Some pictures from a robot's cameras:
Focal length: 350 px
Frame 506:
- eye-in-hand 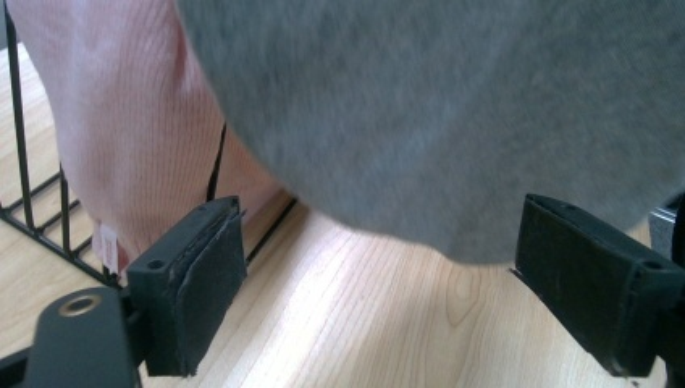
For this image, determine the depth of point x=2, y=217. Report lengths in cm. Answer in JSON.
{"estimate_cm": 22.9}
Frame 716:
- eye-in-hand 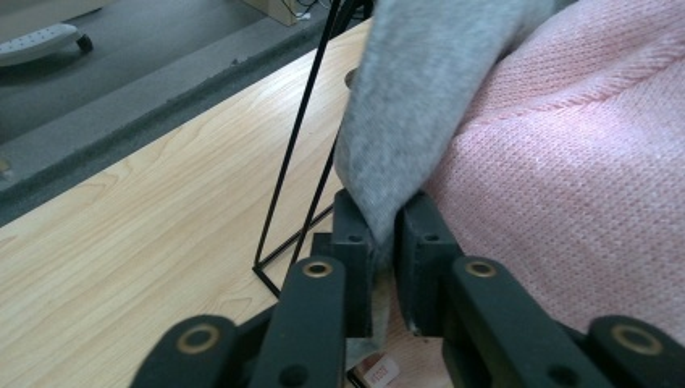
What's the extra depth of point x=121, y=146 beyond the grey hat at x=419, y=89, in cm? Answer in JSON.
{"estimate_cm": 102.6}
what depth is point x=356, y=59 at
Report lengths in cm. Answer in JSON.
{"estimate_cm": 40.1}
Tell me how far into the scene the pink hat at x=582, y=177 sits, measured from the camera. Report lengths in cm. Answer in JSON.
{"estimate_cm": 8.3}
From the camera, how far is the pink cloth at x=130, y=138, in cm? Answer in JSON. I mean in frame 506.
{"estimate_cm": 12.1}
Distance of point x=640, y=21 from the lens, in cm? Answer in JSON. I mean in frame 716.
{"estimate_cm": 8.7}
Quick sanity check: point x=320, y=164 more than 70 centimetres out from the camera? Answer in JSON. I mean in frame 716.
{"estimate": false}
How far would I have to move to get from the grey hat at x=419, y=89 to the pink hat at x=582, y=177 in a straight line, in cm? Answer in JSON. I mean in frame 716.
{"estimate_cm": 4.4}
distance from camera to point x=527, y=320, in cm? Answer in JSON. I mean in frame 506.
{"estimate_cm": 23.1}
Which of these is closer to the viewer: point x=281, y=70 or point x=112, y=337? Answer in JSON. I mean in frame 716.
{"estimate": "point x=112, y=337"}
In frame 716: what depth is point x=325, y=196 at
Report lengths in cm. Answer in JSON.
{"estimate_cm": 29.1}
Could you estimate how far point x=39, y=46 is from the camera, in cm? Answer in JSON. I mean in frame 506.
{"estimate_cm": 11.6}
